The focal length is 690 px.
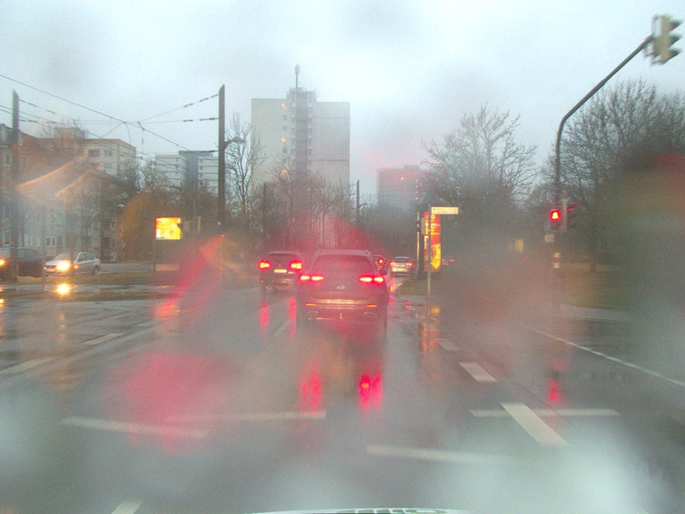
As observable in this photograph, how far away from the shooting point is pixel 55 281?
1293 inches

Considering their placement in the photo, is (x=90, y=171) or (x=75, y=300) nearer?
(x=75, y=300)

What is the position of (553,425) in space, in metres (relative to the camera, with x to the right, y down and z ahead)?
(1.94, 1.48, 6.34)

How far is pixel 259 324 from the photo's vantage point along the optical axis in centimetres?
1300

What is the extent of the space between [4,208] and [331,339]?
2187 cm

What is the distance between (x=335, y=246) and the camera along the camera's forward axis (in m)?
13.0

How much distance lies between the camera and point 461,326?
25888 millimetres

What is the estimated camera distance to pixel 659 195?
35.5 m

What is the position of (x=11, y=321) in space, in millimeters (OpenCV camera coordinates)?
(-10261, 1915, 21652)

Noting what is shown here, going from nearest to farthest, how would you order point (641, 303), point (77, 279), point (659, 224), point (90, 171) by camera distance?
point (641, 303) → point (77, 279) → point (90, 171) → point (659, 224)

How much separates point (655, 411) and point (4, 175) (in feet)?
276

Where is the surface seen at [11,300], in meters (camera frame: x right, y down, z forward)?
(-10.25, 1.30, 21.66)

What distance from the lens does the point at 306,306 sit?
13.0 meters

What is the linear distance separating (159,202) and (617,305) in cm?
3312

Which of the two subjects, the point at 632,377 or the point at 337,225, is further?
the point at 337,225

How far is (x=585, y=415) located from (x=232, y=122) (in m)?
30.6

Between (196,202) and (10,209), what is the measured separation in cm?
850

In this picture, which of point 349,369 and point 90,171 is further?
point 90,171

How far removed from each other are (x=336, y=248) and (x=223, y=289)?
17.8 m

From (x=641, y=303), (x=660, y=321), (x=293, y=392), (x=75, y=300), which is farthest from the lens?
(x=641, y=303)

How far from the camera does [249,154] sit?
35193 mm

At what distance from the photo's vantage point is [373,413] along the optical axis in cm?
1280

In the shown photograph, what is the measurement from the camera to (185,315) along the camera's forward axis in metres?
27.3
